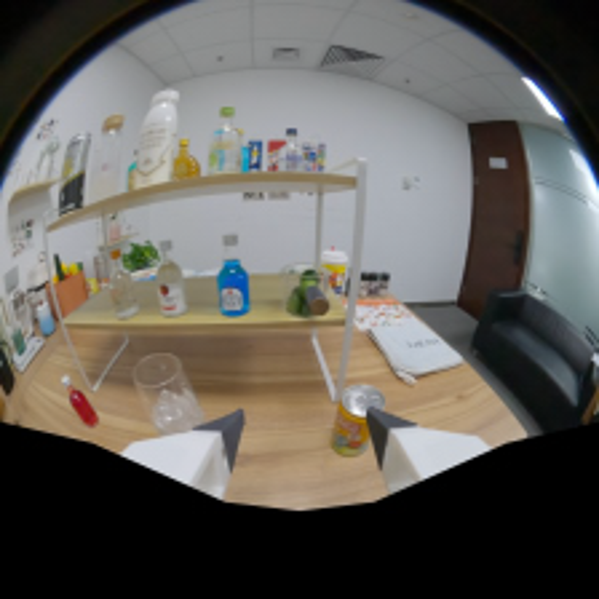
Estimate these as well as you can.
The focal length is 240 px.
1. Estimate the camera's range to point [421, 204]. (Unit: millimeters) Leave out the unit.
2041
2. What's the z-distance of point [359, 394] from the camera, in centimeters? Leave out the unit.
25.2
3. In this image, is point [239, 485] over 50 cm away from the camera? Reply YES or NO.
NO.
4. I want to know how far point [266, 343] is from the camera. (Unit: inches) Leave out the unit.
20.2
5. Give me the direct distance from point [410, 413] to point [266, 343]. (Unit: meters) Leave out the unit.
0.333
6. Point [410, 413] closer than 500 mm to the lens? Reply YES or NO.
YES.
